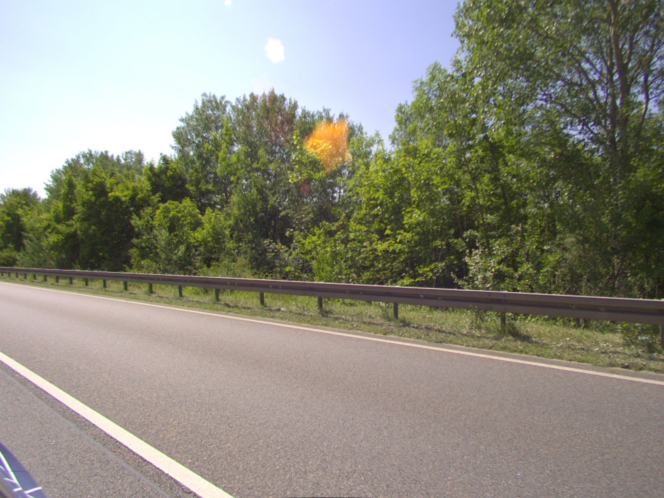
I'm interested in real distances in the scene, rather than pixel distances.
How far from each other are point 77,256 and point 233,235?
1163cm

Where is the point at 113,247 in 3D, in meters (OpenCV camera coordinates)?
(-13.04, -0.06, 24.62)

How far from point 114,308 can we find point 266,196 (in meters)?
14.7

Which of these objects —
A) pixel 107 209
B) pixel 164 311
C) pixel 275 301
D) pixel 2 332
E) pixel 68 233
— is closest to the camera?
pixel 2 332

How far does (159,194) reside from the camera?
25.8 m

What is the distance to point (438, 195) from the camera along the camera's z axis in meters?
13.4

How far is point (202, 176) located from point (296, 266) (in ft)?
46.1

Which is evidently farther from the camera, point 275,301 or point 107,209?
point 107,209

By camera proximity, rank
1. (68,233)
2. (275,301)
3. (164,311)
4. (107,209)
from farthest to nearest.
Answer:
(68,233)
(107,209)
(275,301)
(164,311)

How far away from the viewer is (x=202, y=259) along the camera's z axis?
70.3 ft

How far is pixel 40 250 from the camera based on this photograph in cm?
3151

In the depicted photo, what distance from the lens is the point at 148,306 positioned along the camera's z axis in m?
11.6

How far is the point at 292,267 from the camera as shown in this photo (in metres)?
18.9

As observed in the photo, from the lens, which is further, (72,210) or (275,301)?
(72,210)

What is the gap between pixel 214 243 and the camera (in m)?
20.5

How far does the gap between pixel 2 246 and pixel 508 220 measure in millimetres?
44475

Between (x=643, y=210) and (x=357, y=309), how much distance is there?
20.2ft

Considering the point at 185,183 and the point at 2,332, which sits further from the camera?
the point at 185,183

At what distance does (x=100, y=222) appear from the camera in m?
25.1

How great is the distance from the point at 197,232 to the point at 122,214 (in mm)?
5494

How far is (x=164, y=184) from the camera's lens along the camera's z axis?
2785 centimetres

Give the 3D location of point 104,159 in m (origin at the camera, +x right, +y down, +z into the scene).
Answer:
(-27.63, -10.57, 49.96)

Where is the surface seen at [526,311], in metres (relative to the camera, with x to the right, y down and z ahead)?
(2.82, 0.89, 6.06)
